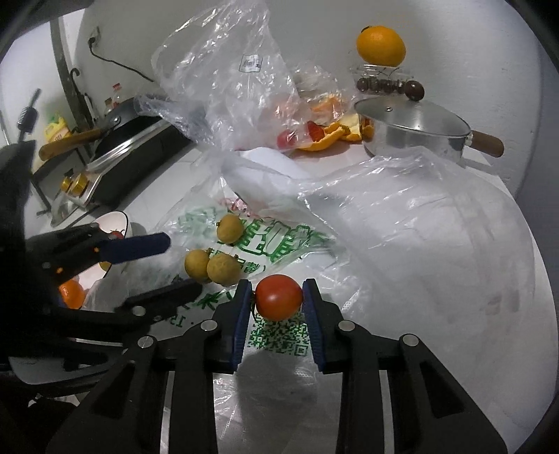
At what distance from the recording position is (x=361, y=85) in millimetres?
331

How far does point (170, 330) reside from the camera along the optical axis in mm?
144

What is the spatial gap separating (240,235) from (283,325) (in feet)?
0.300

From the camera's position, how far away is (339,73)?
40.1 centimetres

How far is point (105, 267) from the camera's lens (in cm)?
18.3

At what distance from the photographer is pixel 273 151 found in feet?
0.604

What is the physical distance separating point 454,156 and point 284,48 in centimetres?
45.8

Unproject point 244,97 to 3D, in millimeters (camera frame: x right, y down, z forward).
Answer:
(-44, -182, 258)

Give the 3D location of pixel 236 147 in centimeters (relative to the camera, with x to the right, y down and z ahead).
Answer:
(-5.7, -11.4, 28.7)

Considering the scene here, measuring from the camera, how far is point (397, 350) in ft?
0.203

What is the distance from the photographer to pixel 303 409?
93 millimetres

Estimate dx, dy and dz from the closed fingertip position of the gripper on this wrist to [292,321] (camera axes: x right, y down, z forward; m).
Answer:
(0.010, 0.028, 0.008)

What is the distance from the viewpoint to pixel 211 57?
0.730 feet

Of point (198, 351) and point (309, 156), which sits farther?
point (309, 156)

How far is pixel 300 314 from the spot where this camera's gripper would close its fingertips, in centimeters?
3.0

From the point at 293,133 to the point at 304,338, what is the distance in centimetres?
24.8

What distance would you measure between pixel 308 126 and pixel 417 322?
266mm

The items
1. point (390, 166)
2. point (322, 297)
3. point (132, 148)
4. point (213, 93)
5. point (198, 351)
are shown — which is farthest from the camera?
point (132, 148)

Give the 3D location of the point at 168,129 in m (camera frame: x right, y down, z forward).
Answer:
(-0.217, -0.200, 0.362)

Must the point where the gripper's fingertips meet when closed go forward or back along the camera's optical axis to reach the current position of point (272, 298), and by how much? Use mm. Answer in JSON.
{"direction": "back", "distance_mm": 18}

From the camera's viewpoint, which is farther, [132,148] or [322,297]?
[132,148]

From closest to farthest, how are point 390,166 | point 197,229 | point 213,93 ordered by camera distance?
point 390,166 < point 197,229 < point 213,93

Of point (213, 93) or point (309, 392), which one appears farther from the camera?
point (213, 93)

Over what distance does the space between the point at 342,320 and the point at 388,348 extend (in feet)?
0.082

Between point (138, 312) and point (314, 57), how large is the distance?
1.871 feet

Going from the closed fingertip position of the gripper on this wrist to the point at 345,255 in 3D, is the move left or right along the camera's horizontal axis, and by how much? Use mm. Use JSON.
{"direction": "right", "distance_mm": 50}

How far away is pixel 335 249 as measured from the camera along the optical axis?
16.0 cm
